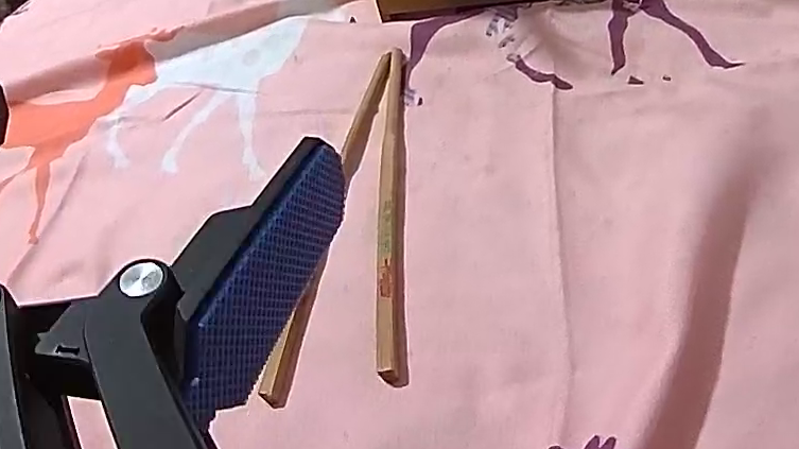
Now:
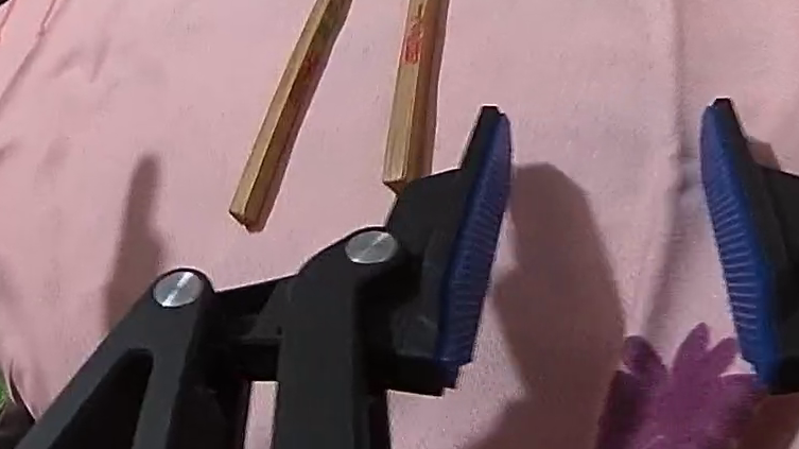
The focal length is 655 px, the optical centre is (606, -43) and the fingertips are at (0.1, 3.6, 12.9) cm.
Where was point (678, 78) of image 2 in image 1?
[565, 306]
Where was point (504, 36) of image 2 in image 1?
[446, 283]
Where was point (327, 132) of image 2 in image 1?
[325, 343]
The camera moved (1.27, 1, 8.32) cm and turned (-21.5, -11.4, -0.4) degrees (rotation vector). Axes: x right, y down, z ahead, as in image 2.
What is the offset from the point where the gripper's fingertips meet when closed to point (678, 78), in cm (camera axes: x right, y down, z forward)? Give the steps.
Match in image 1: (565, 306)
Lens distortion: too large to triangulate
Depth by eye ≈ 13.6 cm
Right of the camera = (x − centre x) × depth ÷ focal length = (678 − 606) × 13.6 ÷ 655 = 1.5 cm
Down from the camera = (y − centre y) × depth ÷ focal length = (78 − (-43)) × 13.6 ÷ 655 = 2.5 cm
Offset = (right, down, depth) − fingertips = (1.5, 2.5, 13.6) − (0.1, 3.6, 12.9) = (1.4, -1.1, 0.7) cm
Between the fingers? maybe
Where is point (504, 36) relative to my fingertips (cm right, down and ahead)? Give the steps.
Match in image 1: (446, 283)
Lens distortion: too large to triangulate
Depth by eye ≈ 15.6 cm
Right of the camera = (x − centre x) × depth ÷ focal length = (504 − 606) × 15.6 ÷ 655 = -2.4 cm
Down from the camera = (y − centre y) × depth ÷ focal length = (36 − (-43)) × 15.6 ÷ 655 = 1.9 cm
Offset = (right, down, depth) − fingertips = (-2.4, 1.9, 15.6) − (0.1, 3.6, 12.9) = (-2.5, -1.7, 2.7) cm
Between the fingers? no
